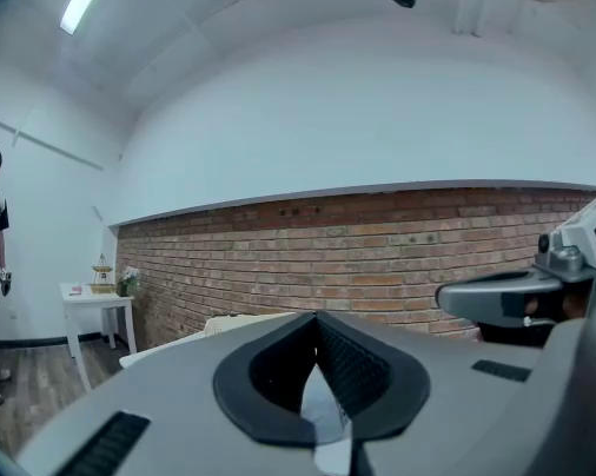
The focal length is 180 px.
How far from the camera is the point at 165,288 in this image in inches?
48.69

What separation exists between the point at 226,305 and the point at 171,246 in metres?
0.707

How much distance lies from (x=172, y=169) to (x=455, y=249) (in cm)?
186.1

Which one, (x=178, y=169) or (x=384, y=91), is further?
(x=178, y=169)

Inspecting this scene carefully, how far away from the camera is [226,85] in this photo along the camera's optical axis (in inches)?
43.84

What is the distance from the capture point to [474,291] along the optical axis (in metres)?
0.093

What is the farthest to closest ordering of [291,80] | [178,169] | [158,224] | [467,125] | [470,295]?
[158,224], [178,169], [291,80], [467,125], [470,295]

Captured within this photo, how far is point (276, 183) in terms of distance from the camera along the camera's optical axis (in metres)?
0.826

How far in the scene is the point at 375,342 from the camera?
0.228 feet

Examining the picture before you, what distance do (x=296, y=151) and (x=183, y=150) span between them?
97.1cm

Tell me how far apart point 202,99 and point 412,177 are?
5.644 feet

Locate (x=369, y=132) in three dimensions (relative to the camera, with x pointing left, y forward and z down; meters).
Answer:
(-0.318, 0.692, -0.482)

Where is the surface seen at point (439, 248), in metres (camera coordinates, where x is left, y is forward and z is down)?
(-0.643, 0.664, 0.051)

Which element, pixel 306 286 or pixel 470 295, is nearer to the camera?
pixel 470 295

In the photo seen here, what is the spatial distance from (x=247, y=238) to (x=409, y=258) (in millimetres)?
850

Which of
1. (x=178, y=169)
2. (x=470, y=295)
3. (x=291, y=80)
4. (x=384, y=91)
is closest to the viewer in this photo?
(x=470, y=295)

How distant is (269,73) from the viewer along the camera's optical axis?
967 millimetres

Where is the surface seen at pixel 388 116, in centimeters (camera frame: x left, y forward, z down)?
(-41.4, 66.5, -57.6)

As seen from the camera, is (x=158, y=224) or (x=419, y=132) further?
(x=158, y=224)

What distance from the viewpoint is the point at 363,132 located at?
0.701 metres

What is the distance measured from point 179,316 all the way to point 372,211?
4.806 feet

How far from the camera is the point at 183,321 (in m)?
1.126

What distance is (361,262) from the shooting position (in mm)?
783
